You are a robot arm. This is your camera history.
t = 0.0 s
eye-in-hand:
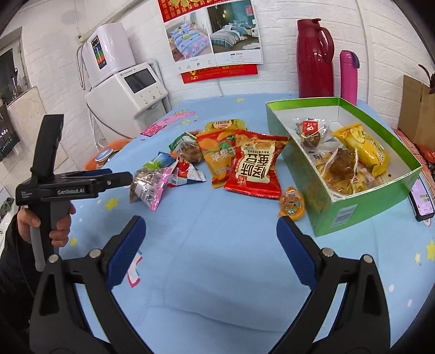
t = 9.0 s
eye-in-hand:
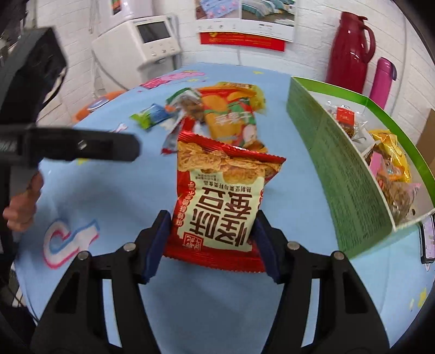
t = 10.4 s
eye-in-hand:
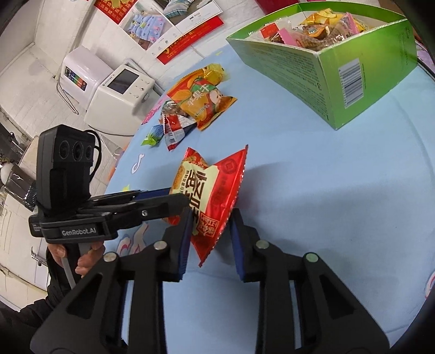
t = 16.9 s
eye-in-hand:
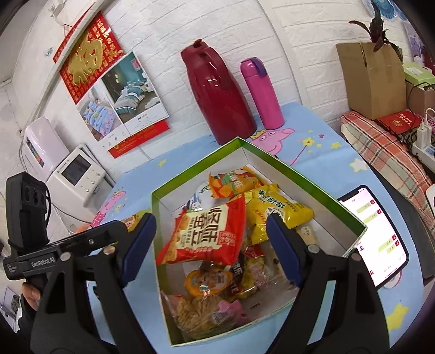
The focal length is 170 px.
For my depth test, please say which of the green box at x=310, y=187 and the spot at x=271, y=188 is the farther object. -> the spot at x=271, y=188
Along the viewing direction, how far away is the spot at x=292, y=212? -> ~18.3 cm
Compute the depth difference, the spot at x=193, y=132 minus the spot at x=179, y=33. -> ~22.4 cm
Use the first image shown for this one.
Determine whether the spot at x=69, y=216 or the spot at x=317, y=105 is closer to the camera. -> the spot at x=69, y=216
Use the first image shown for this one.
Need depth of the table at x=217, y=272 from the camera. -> ~16.5 cm
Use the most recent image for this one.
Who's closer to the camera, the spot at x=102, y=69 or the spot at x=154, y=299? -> the spot at x=154, y=299
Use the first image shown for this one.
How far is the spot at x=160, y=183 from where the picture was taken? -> ~27.6 cm
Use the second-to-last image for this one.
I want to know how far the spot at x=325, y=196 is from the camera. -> ~9.3 cm
